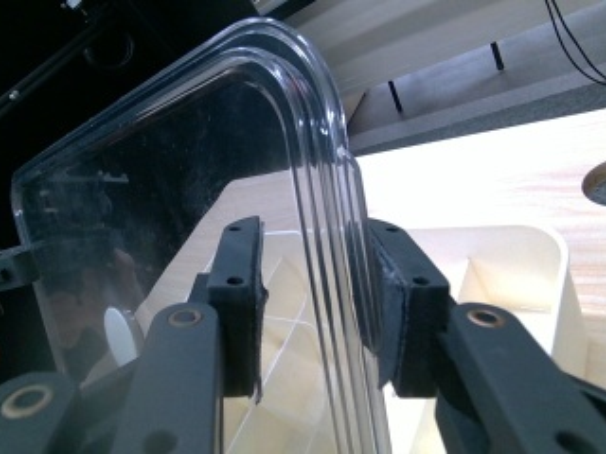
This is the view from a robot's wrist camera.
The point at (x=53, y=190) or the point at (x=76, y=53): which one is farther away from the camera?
point at (x=76, y=53)
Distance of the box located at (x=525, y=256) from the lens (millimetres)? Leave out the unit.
238
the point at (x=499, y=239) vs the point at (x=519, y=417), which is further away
point at (x=499, y=239)
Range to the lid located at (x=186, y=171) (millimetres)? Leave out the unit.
179
